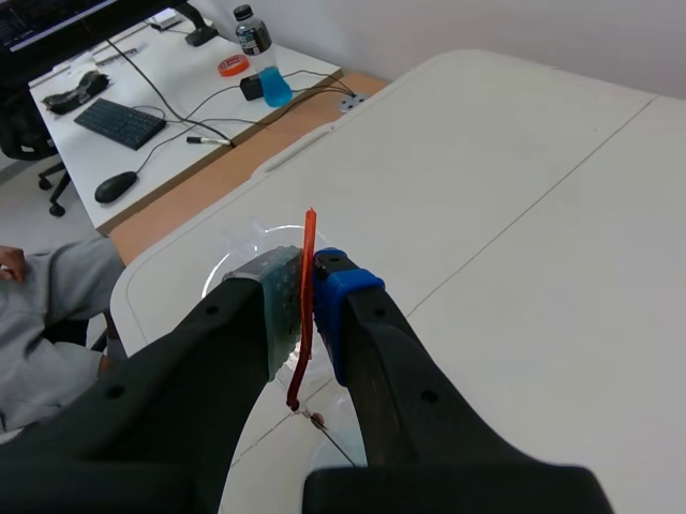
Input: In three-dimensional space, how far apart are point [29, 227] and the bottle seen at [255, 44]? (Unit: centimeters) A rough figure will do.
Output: 229
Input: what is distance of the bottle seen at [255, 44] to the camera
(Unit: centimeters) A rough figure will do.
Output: 92
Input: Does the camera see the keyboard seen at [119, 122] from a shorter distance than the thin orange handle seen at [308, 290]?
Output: No.
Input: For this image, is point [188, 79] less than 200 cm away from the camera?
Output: Yes.
